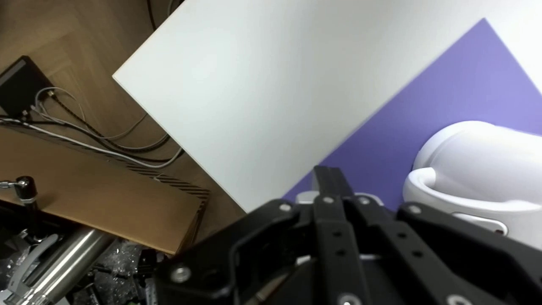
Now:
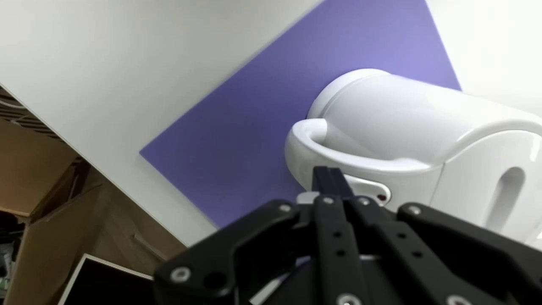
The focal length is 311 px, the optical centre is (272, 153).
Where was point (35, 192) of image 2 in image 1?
[176, 234]
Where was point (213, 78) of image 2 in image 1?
[333, 140]
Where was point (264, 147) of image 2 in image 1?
[376, 193]
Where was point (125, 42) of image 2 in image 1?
[271, 120]
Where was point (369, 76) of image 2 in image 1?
[470, 128]
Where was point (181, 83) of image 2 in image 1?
[309, 146]
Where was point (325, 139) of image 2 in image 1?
[435, 184]
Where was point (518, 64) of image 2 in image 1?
out of view
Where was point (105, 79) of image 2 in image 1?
[256, 146]
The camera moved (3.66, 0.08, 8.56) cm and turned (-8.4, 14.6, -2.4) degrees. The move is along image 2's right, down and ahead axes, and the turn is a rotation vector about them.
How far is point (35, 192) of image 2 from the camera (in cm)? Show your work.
Match in image 1: (176, 234)
Lens distortion: small
Without the rotation = (176, 234) rotated by (8.4, -14.6, 2.4) degrees = (81, 187)
Shift in x = 81 - 35 = 46 px
Pixels from centre = 81 - 272 = -191 px
Depth = (focal length · move right - pixels from centre · move ahead) / shift = (311 · 3.66 - (-191) · 8.56) / 46 = (1138.26 - (-1634.96)) / 46 = 2773.22 / 46 = 60.3 cm
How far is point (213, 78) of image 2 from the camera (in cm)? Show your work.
Match in image 1: (333, 140)
Lens distortion: small
Without the rotation = (333, 140) rotated by (8.4, -14.6, 2.4) degrees = (255, 95)
Shift in x = 255 - 213 = 42 px
Pixels from centre = 255 - 272 = -17 px
Depth = (focal length · move right - pixels from centre · move ahead) / shift = (311 · 3.66 - (-17) · 8.56) / 42 = (1138.26 - (-145.52)) / 42 = 1283.78 / 42 = 30.6 cm
